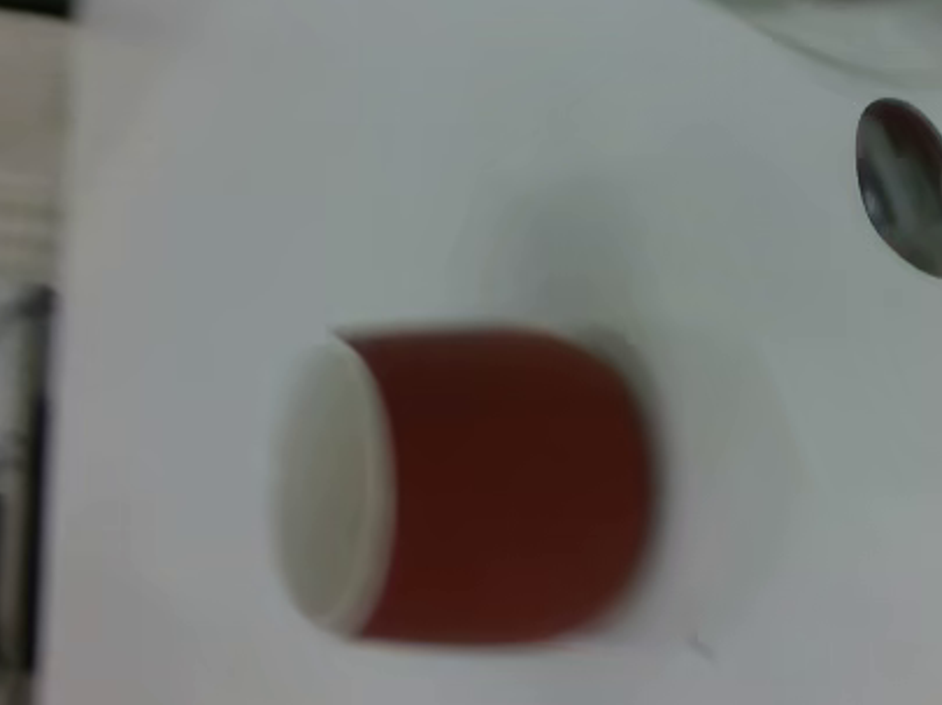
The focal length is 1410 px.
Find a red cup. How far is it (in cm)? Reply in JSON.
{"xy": [466, 499], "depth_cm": 36.8}
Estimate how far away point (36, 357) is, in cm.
135.2
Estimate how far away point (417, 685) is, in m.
0.52
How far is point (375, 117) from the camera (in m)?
0.58
